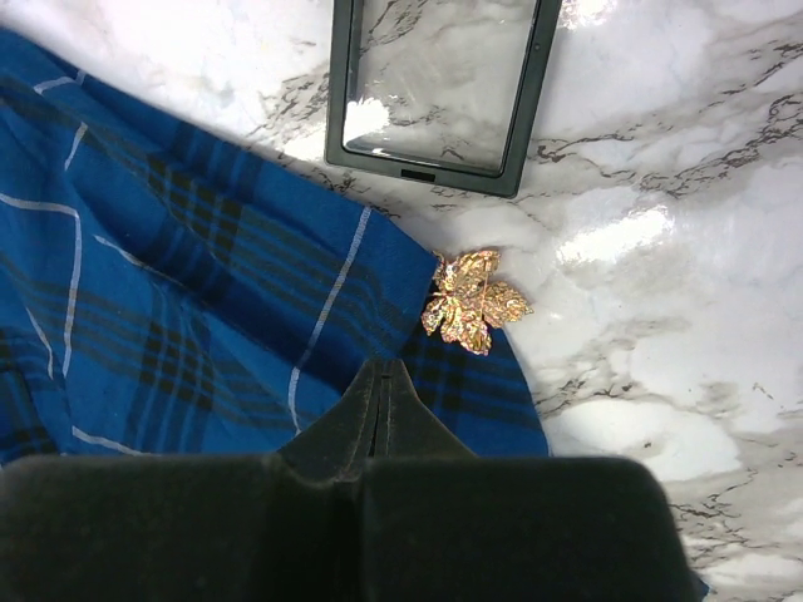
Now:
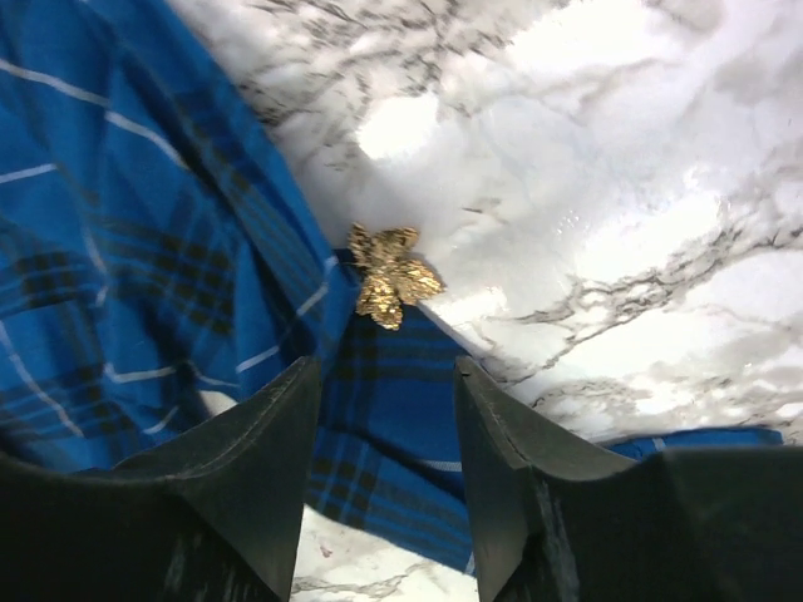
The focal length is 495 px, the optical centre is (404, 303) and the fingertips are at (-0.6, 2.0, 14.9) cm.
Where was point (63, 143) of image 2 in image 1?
[8, 243]
